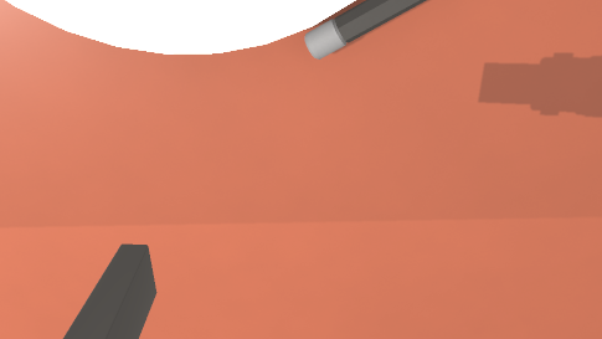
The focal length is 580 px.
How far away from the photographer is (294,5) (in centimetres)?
19.6

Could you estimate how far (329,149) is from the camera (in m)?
0.243

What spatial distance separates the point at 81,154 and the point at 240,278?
0.092 m

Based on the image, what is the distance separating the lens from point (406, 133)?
9.28 inches

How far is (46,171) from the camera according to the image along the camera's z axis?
259 millimetres

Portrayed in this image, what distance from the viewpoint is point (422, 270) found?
0.898 feet

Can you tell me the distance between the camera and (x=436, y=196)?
0.251m

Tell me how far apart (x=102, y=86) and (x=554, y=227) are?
0.201 metres

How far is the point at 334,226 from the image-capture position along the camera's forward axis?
10.38 inches

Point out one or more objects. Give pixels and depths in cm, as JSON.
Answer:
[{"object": "pencil", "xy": [390, 4], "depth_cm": 19.9}]

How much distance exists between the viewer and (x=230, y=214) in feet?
0.867

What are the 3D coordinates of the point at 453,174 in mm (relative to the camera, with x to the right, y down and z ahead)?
(65, 2, 244)

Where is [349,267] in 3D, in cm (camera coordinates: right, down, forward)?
(2.3, 4.7, 27.6)
